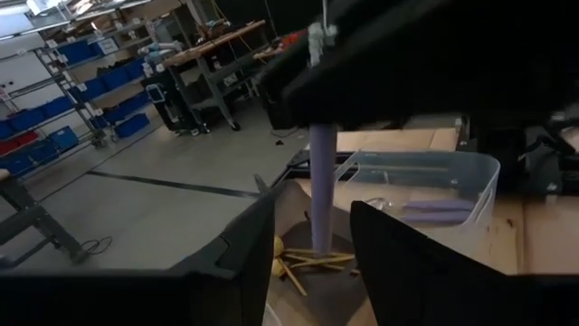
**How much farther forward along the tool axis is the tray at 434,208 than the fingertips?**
0.274 m

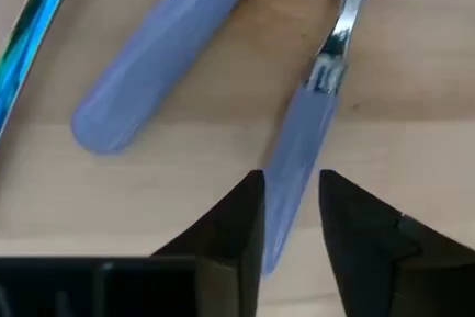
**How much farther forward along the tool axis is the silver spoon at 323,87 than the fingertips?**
0.006 m

